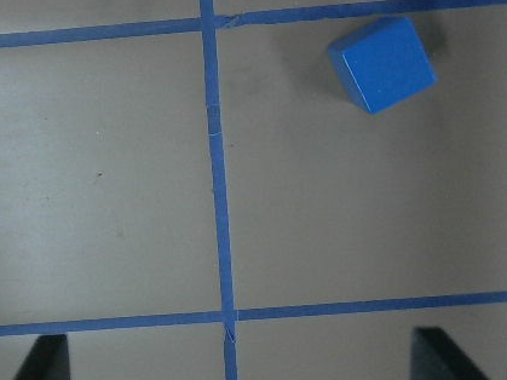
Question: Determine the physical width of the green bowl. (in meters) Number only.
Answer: not in frame

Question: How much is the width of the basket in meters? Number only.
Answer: not in frame

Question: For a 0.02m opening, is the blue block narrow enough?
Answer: no

